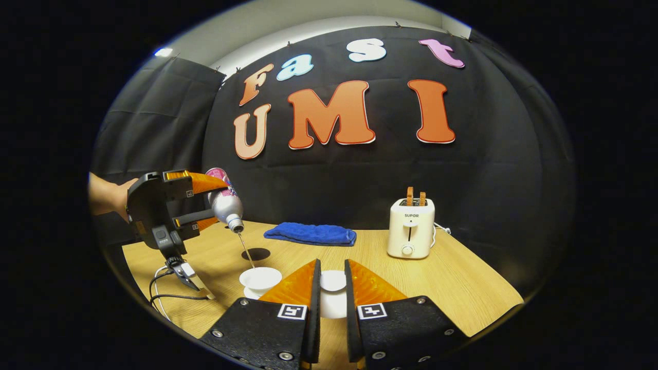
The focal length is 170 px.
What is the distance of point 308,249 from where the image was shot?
0.512 m

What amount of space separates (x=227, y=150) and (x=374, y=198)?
950 mm

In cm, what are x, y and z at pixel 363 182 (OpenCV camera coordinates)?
(12.5, -2.9, 62.2)

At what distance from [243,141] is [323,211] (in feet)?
2.220

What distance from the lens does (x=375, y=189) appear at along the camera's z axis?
61.1cm

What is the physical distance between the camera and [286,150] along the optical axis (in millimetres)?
730

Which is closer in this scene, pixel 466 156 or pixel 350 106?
pixel 466 156

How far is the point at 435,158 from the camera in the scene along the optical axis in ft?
1.609

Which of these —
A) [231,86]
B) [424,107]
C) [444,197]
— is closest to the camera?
[424,107]

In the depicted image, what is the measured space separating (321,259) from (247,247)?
27.6 cm

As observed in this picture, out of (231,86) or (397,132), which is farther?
(231,86)

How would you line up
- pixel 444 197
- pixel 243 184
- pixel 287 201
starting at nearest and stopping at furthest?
pixel 444 197
pixel 287 201
pixel 243 184

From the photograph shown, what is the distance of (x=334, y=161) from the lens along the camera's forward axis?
64.9 centimetres

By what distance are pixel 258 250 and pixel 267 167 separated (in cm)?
47.0

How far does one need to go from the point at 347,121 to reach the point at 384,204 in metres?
0.401

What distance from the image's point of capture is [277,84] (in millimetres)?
740

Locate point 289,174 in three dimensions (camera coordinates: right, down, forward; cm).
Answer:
(-19.2, -7.8, 73.7)

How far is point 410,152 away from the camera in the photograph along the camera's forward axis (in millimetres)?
523

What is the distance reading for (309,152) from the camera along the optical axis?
68.5 cm

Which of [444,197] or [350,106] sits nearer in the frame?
[444,197]

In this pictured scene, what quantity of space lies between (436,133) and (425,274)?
0.504m

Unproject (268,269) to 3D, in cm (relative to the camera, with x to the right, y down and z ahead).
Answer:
(-12.2, 17.8, 27.1)

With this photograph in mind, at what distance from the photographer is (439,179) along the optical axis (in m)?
0.502
